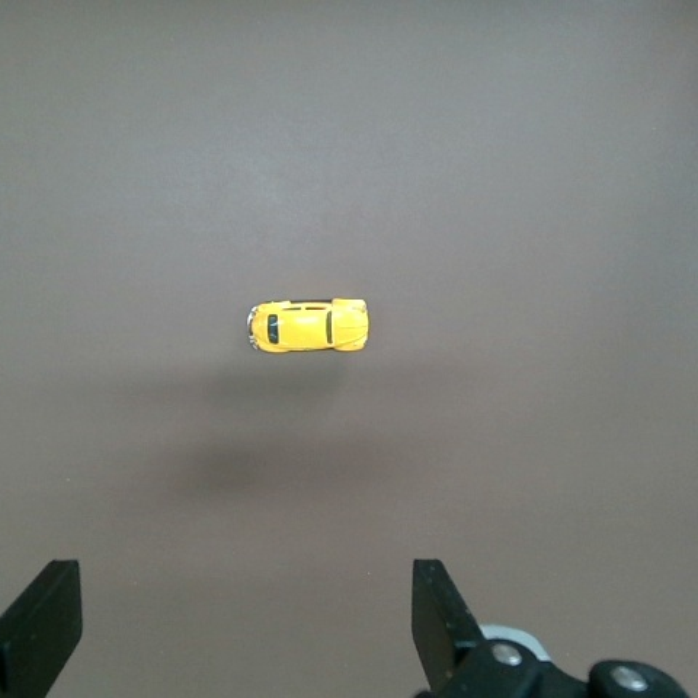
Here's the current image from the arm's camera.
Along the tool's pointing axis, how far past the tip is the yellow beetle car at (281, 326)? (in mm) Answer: Something like 336 mm.
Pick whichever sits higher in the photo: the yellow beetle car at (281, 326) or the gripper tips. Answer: The yellow beetle car at (281, 326) is higher in the photo.
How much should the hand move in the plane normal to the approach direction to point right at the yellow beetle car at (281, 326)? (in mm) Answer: Move the gripper 8 mm to the right and 58 mm up.
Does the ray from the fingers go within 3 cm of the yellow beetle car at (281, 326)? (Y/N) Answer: N.
